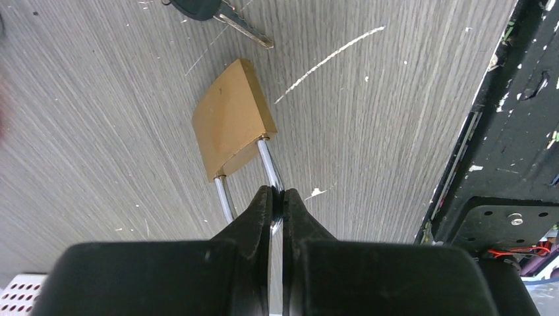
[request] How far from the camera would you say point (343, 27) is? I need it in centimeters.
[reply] 15.7 centimeters
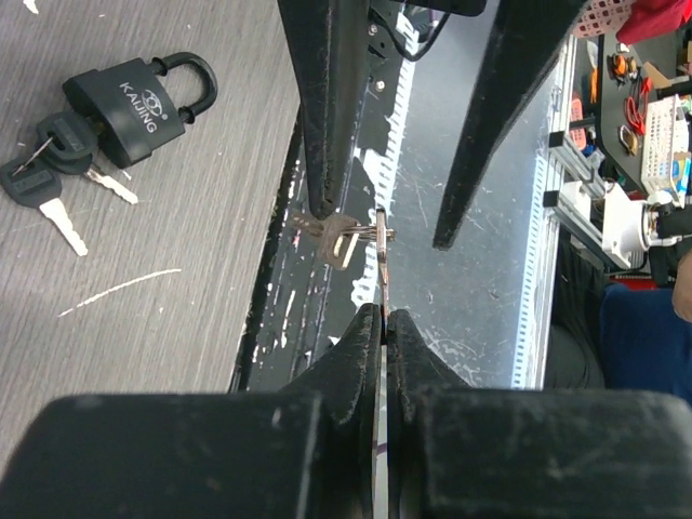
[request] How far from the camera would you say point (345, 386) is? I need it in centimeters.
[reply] 8.4 centimeters
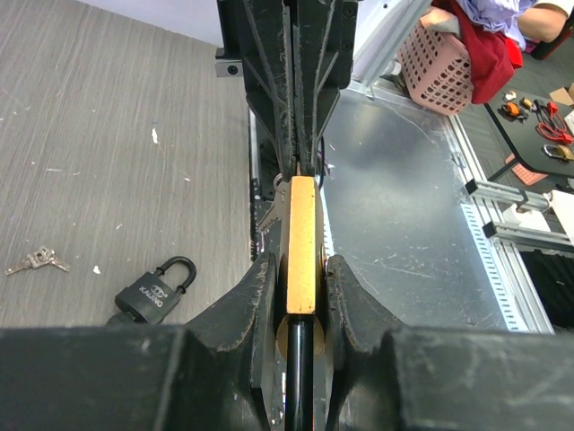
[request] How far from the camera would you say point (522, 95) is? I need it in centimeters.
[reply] 131.6 centimeters
